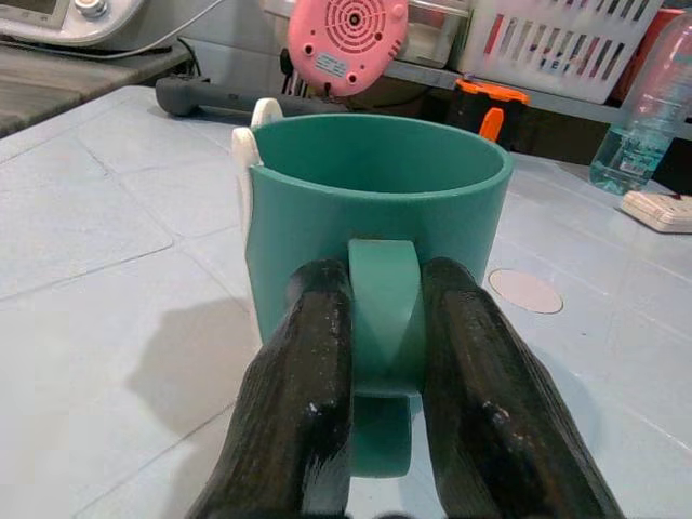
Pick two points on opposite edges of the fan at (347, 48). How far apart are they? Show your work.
True span ≈ 13.1 cm
Opposite edges: (289, 48), (399, 48)
Span in the image = 399 − 289 = 110 px
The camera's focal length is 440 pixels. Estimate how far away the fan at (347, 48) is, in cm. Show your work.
Depth = focal length × true span ÷ span in the image = 440 × 13.1 ÷ 110 = 52.4 cm
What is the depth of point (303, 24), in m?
0.49
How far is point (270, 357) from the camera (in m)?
0.07
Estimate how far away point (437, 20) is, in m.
0.56
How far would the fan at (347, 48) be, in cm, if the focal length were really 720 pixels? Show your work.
Depth = focal length × true span ÷ span in the image = 720 × 13.1 ÷ 110 = 85.7 cm
